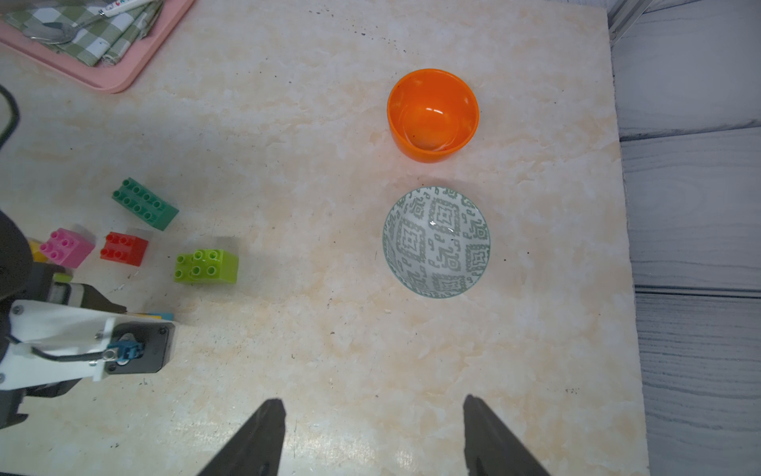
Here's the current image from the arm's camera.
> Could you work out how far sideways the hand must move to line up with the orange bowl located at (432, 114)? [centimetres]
right 7.7 cm
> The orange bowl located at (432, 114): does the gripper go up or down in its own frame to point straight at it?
up
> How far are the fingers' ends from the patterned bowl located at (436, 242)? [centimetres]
25.8 cm
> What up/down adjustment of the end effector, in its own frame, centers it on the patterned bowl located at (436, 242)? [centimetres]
down 5.2 cm
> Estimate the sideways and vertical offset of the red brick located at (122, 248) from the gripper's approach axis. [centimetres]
left 30.1 cm / down 4.9 cm
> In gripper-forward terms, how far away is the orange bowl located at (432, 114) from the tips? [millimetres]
356 mm
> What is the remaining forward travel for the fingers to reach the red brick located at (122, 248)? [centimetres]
21.8 cm
